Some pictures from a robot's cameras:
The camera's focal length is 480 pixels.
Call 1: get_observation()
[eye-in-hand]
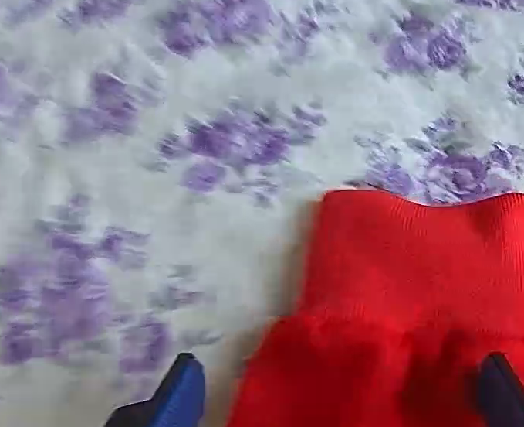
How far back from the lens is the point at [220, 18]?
9.6 in
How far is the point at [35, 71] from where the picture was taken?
10.0 in
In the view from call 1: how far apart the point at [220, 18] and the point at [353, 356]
7.6 in
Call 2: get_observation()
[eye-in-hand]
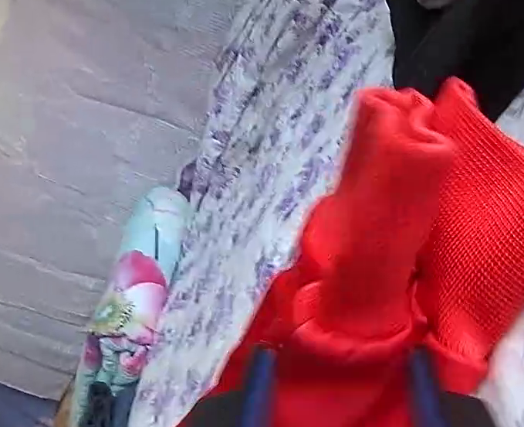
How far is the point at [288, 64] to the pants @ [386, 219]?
26.3 in
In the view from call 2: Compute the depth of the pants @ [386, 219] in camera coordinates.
4.1 in
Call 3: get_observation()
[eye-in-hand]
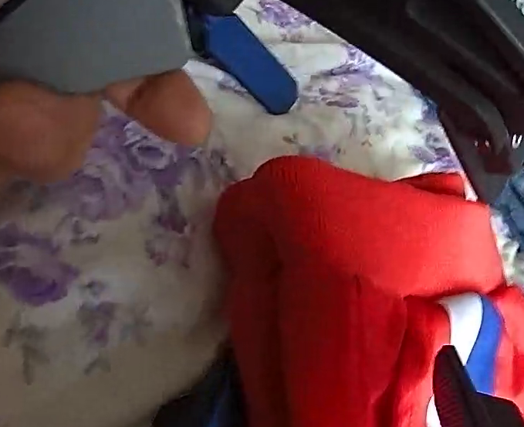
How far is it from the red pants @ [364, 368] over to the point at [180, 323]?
1.9 in
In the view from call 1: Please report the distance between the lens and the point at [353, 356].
4.7 in
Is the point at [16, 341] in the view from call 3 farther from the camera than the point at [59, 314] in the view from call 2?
no
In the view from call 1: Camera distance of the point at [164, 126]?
8.2 in
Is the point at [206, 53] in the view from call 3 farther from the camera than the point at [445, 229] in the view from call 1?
yes
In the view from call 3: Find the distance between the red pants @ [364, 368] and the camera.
4.0 in
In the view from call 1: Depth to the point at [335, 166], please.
7.2 in
